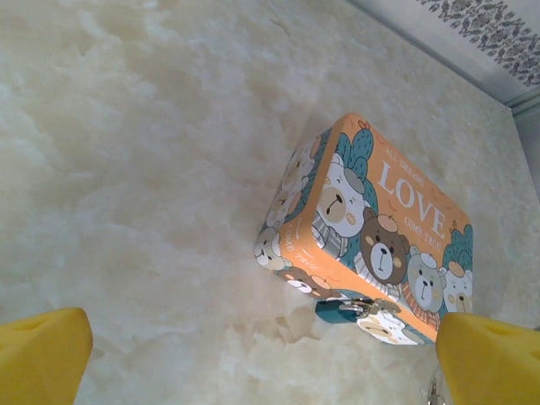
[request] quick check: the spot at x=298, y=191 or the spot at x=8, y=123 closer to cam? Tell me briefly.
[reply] The spot at x=8, y=123 is closest.
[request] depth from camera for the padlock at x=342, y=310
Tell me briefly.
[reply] Approximately 27.6 centimeters.
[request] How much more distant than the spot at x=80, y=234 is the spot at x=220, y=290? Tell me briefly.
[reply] Just about 4.1 centimeters.
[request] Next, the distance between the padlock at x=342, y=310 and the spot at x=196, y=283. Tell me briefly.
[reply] About 11.7 centimeters apart.
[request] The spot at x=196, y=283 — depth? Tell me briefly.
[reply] Around 24.1 centimeters.
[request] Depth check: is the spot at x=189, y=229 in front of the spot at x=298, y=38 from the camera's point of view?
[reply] Yes.
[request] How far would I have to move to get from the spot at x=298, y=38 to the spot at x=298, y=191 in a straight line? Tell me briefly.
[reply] The distance is about 21.9 centimeters.
